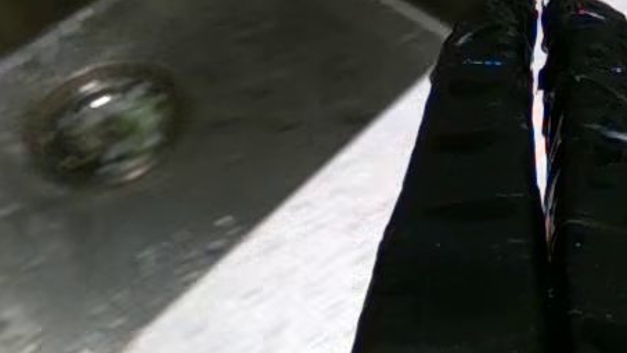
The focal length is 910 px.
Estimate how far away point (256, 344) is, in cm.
31.4
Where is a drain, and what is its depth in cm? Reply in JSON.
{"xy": [104, 115], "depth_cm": 67.6}
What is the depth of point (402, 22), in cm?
72.5
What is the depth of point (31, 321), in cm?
57.4
